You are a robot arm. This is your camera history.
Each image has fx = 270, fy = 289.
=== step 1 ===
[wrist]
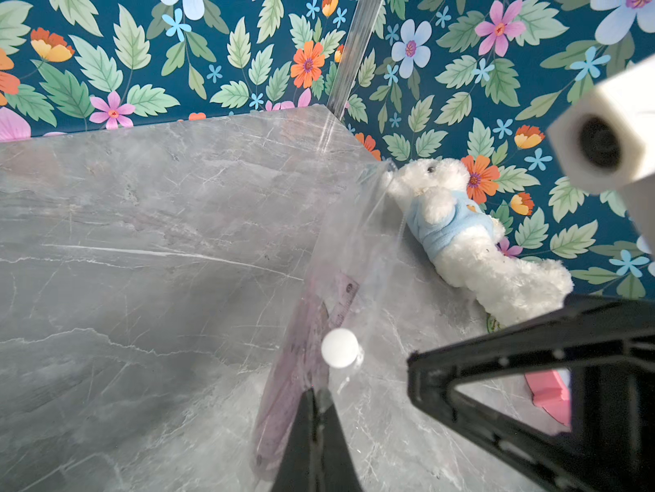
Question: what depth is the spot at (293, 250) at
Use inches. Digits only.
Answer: 15.4

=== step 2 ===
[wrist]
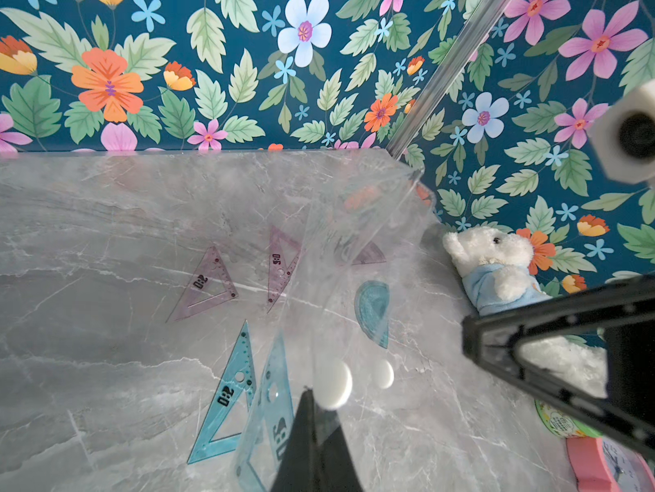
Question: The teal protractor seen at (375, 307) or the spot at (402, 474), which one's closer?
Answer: spot at (402, 474)

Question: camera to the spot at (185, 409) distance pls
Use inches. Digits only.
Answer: 10.0

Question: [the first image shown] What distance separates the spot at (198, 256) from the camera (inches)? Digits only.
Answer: 13.4

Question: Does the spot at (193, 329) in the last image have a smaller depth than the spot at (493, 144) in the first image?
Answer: yep

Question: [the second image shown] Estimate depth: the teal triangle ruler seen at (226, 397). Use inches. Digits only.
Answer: 10.7

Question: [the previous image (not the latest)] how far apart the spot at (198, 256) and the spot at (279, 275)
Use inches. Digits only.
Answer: 4.0

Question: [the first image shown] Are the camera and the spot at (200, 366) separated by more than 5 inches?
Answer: yep

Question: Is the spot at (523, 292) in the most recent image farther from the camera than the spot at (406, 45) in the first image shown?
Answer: nope

